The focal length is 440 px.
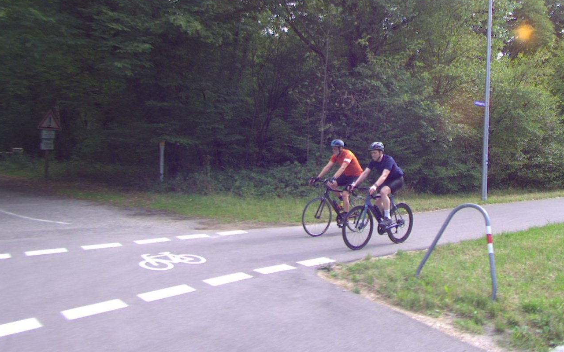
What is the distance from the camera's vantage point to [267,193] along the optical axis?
40.2 ft

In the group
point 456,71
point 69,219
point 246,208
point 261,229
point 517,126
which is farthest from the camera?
point 517,126

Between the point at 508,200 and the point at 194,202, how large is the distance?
981 cm

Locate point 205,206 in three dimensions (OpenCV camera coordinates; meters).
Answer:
(-1.91, 0.73, 11.37)

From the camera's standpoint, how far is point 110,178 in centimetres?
1691

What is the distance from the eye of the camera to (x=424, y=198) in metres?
13.3

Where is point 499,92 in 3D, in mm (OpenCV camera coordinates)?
(8710, -3208, 16613)

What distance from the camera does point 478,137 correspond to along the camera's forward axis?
16849 millimetres

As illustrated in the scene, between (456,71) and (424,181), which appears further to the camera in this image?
(424,181)

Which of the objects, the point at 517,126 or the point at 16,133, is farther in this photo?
the point at 16,133

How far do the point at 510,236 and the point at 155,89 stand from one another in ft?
41.6

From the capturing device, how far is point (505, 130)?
15.9 meters

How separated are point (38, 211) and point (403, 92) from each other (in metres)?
10.4

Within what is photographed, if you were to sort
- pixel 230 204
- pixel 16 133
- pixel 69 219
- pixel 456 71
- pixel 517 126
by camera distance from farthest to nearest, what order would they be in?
pixel 16 133 > pixel 517 126 > pixel 456 71 > pixel 230 204 > pixel 69 219

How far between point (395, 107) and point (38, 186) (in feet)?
40.9

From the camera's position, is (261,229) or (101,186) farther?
(101,186)

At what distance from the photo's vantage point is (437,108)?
1334 cm

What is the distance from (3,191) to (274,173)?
830 cm

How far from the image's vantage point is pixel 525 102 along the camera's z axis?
54.6 feet

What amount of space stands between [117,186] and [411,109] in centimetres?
1074

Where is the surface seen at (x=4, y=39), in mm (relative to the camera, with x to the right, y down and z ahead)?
(-7317, -3494, 12392)

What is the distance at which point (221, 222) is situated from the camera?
9247mm

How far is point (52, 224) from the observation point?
8430 mm
